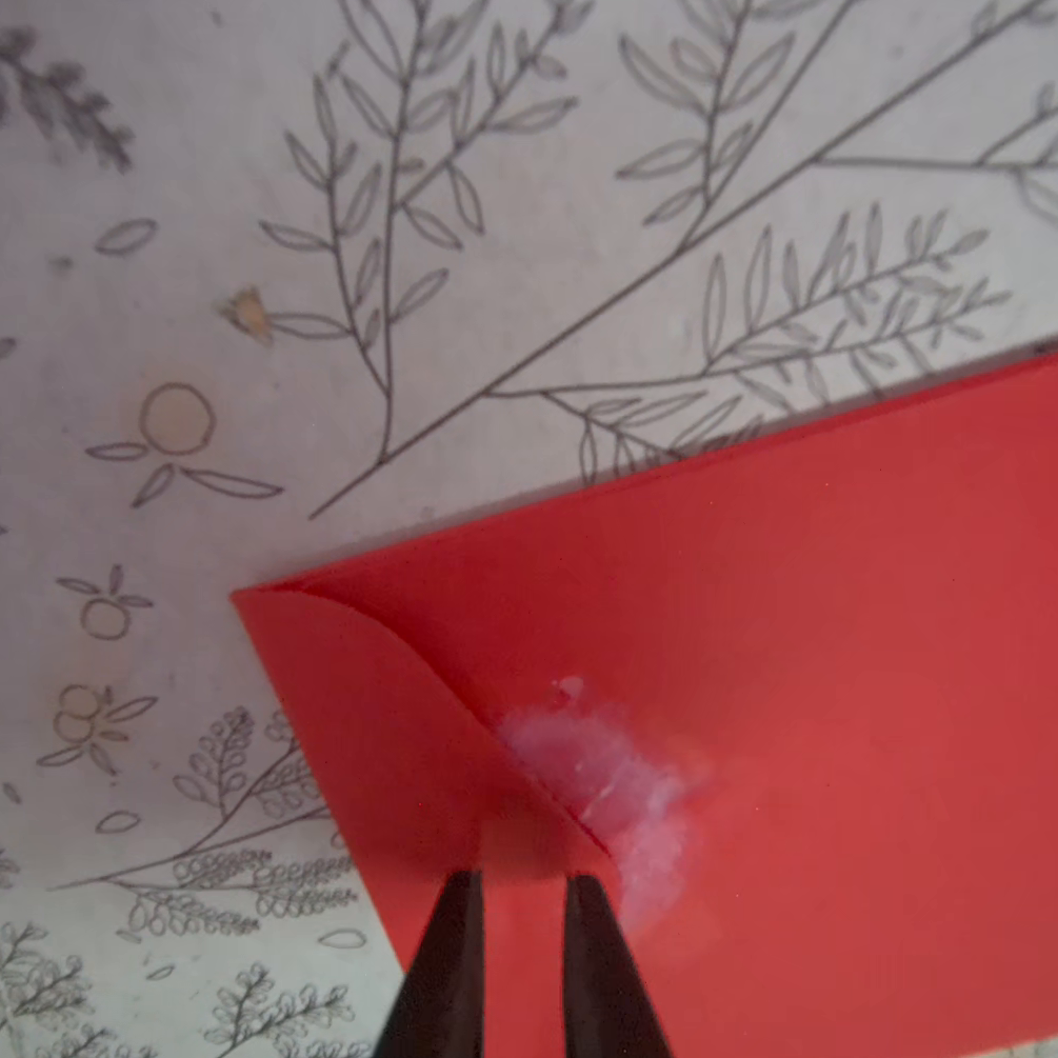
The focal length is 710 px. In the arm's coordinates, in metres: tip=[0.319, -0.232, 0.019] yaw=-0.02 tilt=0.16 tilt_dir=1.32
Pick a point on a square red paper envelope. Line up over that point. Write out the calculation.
Square red paper envelope: pixel (759, 665)
Going straight down, the gripper lands at: (541, 873)
Gap right in the image ≈ 0.028 m
Gap up in the image ≈ 0.030 m
Image right, in the arm's axes = (cos(yaw), sin(yaw)) = (cos(-0.02), sin(-0.02)) = (1.000, -0.020)
Image up, in the arm's axes = (-sin(yaw), cos(yaw)) = (0.020, 1.000)
Move = gap right · image right + gap up · image up = 0.028 · (1.000, -0.020) + 0.030 · (0.020, 1.000) = (0.029, 0.029) m
Target = tip + move = (0.319, -0.232) + (0.029, 0.029) = (0.348, -0.203) m
Length of the move = √(0.029² + 0.029²) = 0.041 m
Lined up to begin with (within 0.02 m)? 0.041 ≥ 0.02, so no
